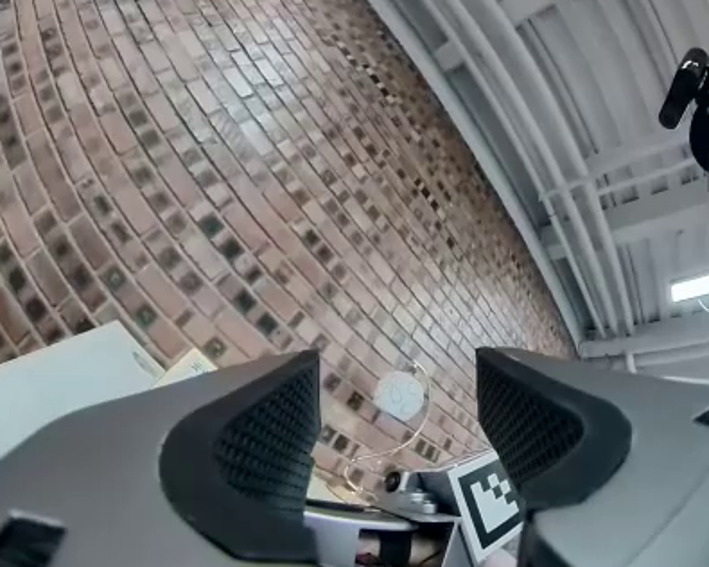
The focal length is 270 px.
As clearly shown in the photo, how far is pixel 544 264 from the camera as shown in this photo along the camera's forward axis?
5.967 feet

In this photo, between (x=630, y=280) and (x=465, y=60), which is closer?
(x=465, y=60)

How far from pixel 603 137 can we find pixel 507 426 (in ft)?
7.427

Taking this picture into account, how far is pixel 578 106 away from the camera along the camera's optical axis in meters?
1.177

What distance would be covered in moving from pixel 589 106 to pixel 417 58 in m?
1.261

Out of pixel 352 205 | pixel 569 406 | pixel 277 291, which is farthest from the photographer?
pixel 352 205

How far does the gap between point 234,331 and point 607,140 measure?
2.366 meters

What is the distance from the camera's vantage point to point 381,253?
2.964 ft

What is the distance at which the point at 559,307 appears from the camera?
1946mm

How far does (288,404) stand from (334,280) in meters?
0.717

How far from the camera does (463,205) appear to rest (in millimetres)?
1237

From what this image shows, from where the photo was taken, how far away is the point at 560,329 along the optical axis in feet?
6.360

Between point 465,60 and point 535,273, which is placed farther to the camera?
point 535,273

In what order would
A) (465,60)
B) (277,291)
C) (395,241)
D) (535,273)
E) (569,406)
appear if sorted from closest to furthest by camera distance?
(569,406) → (277,291) → (395,241) → (465,60) → (535,273)

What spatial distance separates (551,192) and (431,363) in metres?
1.340

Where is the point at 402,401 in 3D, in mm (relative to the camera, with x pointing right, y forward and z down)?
(116, 696, 308)

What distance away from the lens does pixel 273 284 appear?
2.296 feet

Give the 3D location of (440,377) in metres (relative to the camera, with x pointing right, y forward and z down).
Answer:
(0.317, 1.015, 0.372)

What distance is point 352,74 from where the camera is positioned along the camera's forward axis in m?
0.897

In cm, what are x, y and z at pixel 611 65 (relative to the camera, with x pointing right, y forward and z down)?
(158.5, 85.4, -129.1)

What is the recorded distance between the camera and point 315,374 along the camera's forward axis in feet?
0.327

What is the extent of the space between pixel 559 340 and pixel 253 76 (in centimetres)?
259.2

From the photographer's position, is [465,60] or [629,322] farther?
[629,322]
